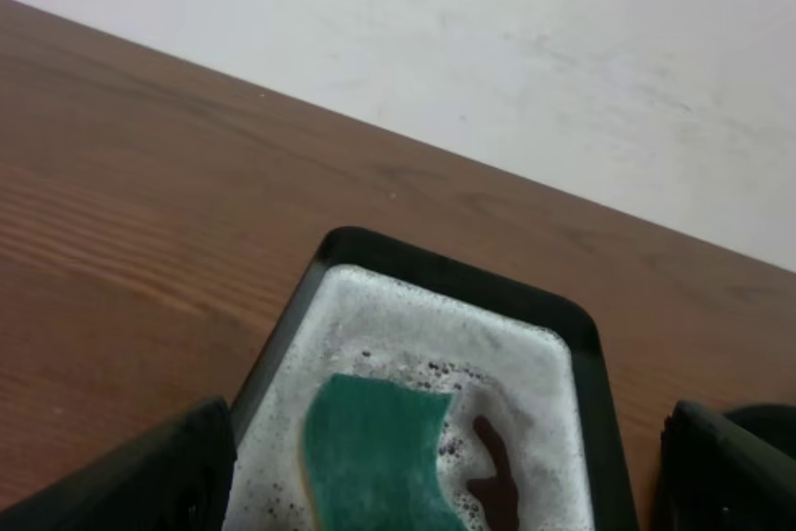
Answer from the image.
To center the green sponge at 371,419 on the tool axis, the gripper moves 3.9 cm left and 12.5 cm down.
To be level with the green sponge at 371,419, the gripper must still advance 12.7 cm.
